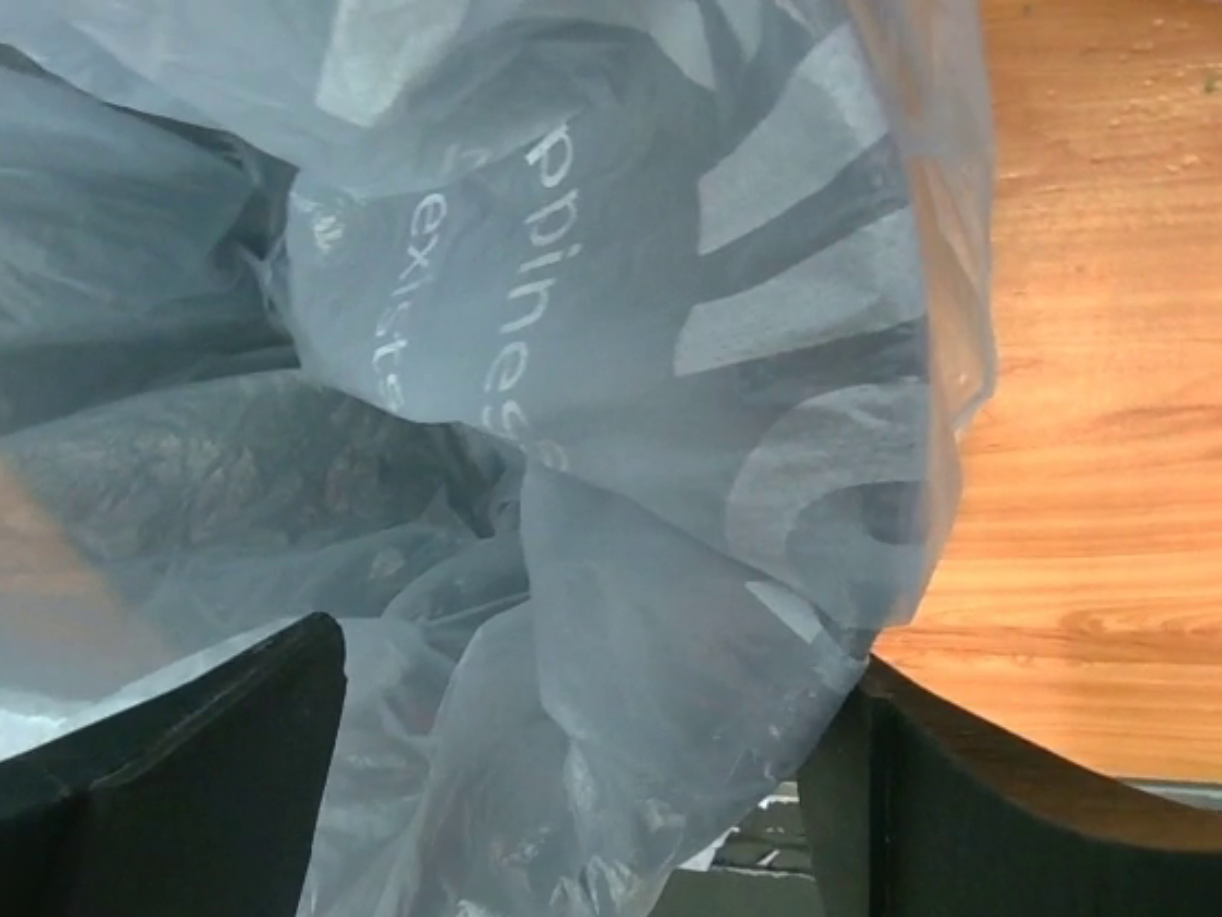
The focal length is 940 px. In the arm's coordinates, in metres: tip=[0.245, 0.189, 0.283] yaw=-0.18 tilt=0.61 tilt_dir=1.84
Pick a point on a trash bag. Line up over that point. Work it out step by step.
Trash bag: pixel (534, 419)
Where the gripper would land: (561, 640)
Gap right in the image ~ 0.003 m
Gap up in the image ~ 0.040 m
Image right, in the arm's axes = (cos(yaw), sin(yaw)) = (cos(-0.18), sin(-0.18)) = (0.984, -0.179)
Image up, in the arm's axes = (-sin(yaw), cos(yaw)) = (0.179, 0.984)
Move = gap right * image right + gap up * image up = 0.003 * (0.984, -0.179) + 0.040 * (0.179, 0.984) = (0.010, 0.039) m
Goal = tip + move = (0.245, 0.189) + (0.010, 0.039) = (0.255, 0.228) m
Length of the move = sqrt(0.010**2 + 0.039**2) = 0.040 m
Lined up before moving (within 0.02 m)? 0.040 >= 0.02, so no
